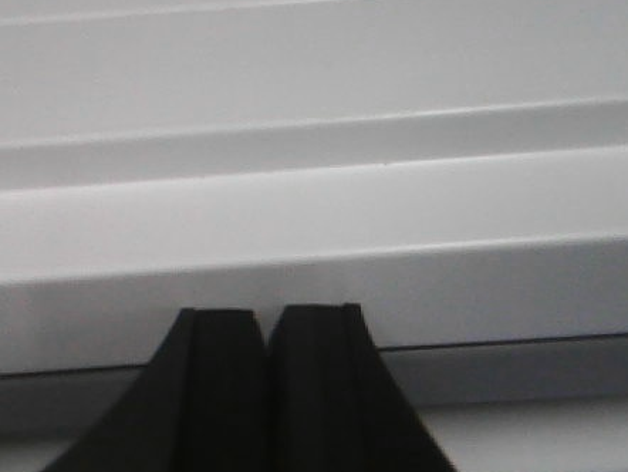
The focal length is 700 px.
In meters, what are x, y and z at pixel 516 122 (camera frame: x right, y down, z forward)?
(0.047, -0.027, 0.166)

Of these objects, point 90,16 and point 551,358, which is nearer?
point 551,358

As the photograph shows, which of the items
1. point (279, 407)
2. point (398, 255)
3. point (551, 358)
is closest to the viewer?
point (279, 407)

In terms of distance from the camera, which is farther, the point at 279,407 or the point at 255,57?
the point at 255,57

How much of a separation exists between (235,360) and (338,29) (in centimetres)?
12.6

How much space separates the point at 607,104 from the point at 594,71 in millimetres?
13

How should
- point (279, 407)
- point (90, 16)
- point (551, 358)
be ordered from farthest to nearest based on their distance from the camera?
point (90, 16) > point (551, 358) > point (279, 407)

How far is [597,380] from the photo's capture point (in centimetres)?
17.6

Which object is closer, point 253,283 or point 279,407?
point 279,407

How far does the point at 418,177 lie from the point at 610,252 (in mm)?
43

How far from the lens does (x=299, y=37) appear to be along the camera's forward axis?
0.642 ft

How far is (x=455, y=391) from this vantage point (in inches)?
6.95

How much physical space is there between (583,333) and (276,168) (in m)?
0.08

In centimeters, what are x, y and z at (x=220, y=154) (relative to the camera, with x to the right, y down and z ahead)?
(-2.2, -1.9, 16.3)

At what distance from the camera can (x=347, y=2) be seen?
21.3 centimetres

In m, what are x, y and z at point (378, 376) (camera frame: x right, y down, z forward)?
(0.009, 0.019, 0.096)

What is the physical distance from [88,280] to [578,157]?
115mm

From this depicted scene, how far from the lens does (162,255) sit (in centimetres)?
14.8

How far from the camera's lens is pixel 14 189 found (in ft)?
0.54

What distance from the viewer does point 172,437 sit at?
0.08 metres

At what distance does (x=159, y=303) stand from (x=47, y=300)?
24 millimetres

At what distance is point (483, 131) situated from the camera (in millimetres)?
166

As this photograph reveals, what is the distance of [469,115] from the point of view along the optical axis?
0.541ft
